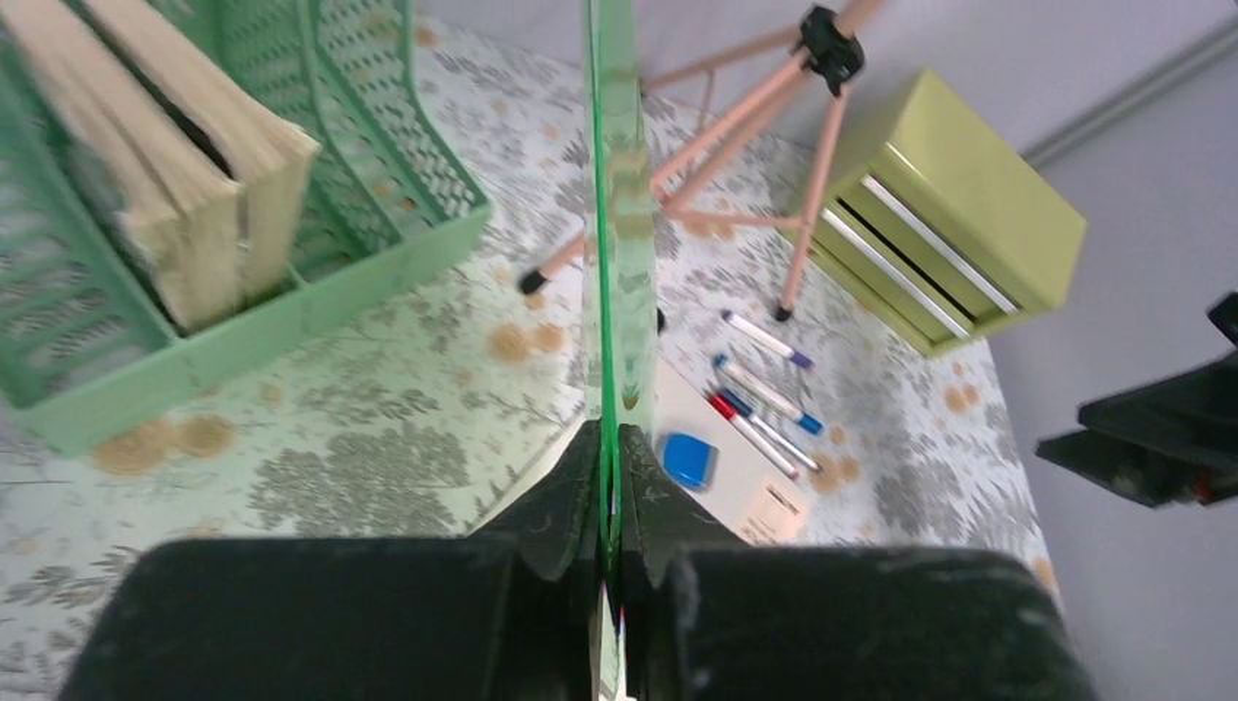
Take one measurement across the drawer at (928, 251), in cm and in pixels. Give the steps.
Physical size ≈ 24.0 cm
Edges: (852, 186), (1001, 314)
Size in pixels = √((1001 − 852)² + (314 − 186)²) = 196 px
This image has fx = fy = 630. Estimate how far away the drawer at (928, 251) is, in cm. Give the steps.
Depth = focal length × physical size ÷ size in pixels = 630 × 24.0 ÷ 196 = 77.1 cm
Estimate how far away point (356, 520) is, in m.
0.461
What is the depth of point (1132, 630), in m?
0.741
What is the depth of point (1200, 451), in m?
0.359
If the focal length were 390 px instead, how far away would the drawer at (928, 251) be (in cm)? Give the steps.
Depth = focal length × physical size ÷ size in pixels = 390 × 24.0 ÷ 196 = 47.8 cm
